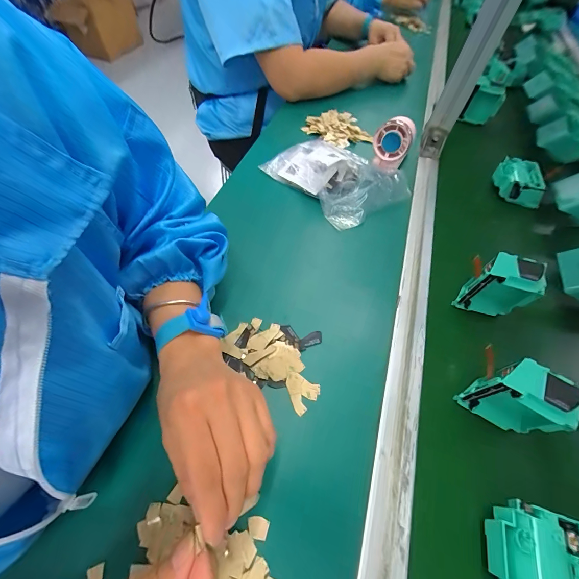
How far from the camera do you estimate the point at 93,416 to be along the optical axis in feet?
0.679

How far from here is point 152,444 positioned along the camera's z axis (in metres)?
0.259

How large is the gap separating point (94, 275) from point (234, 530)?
224mm

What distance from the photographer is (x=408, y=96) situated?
0.693m

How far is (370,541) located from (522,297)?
1.012 feet

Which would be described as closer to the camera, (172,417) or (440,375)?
(172,417)

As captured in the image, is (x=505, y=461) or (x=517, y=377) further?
(x=505, y=461)

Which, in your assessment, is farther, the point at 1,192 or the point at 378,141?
the point at 378,141

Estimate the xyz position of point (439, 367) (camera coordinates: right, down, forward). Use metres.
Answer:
(0.202, 0.106, 0.385)

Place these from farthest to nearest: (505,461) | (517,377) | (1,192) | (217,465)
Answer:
(505,461), (517,377), (217,465), (1,192)

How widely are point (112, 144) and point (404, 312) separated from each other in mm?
339

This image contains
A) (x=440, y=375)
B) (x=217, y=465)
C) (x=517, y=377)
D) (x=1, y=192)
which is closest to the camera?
(x=1, y=192)

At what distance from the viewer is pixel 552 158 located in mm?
600

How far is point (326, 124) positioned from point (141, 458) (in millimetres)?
608

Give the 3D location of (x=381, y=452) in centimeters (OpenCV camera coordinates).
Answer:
(8.7, 15.5, 27.2)

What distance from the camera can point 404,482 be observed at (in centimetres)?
25.9

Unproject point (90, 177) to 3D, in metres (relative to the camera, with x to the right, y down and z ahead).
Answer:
(-0.116, -0.065, 0.166)

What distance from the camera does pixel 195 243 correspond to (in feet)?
0.960

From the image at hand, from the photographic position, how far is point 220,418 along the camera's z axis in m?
0.181

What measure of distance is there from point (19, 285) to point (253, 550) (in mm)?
247

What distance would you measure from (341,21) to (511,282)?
91.7 centimetres

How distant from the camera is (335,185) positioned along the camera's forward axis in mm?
457

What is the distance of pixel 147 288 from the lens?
28.1 cm
